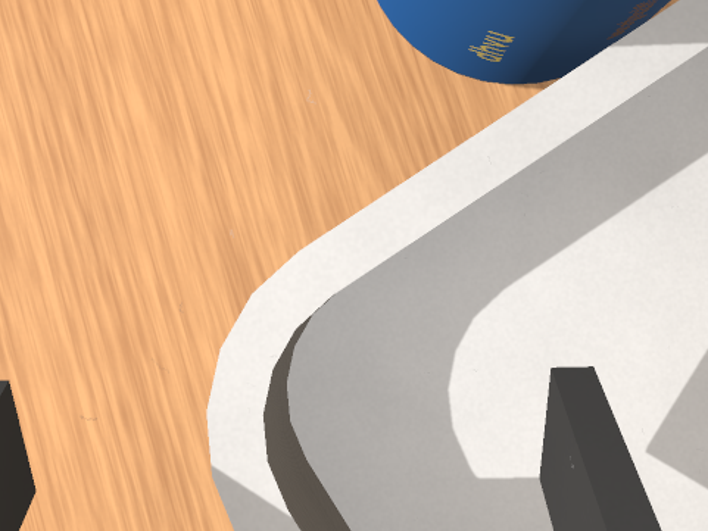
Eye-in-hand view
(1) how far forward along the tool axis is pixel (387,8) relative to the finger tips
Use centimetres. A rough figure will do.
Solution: ~5 cm.
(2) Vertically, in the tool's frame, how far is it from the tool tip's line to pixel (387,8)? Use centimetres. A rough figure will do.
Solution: 5 cm up.
